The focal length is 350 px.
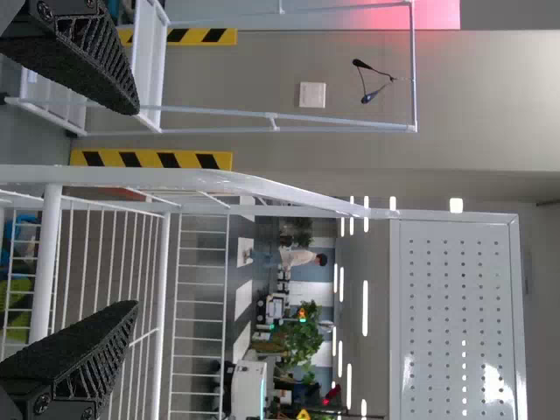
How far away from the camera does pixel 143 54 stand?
1.41m

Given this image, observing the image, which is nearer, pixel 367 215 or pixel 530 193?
pixel 367 215

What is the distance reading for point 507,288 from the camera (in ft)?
1.62

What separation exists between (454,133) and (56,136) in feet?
5.93

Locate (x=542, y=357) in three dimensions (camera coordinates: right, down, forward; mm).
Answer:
(1593, 913, 2058)

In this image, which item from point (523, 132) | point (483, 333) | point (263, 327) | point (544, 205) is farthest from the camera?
point (263, 327)

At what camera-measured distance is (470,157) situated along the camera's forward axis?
4.965 feet

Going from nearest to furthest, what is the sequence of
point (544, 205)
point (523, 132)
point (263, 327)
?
point (523, 132)
point (544, 205)
point (263, 327)

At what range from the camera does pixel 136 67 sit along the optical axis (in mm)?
1337

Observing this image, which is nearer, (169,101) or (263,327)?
(169,101)

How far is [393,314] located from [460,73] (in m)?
1.48

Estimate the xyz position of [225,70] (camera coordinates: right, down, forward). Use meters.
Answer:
(-0.261, -0.659, 1.655)

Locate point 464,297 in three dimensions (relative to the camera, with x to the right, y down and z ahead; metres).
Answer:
(0.270, 0.133, 0.498)

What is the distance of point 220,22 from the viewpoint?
1.69 m

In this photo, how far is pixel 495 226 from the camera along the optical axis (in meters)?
0.51

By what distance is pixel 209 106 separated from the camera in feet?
5.38

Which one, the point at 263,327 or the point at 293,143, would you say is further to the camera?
the point at 263,327

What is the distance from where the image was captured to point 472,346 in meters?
0.49

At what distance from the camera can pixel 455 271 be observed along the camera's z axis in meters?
0.50

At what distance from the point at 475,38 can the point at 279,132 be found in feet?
3.33

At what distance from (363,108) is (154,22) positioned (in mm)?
1002

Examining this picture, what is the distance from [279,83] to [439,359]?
4.629ft

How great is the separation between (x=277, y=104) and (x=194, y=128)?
407 mm
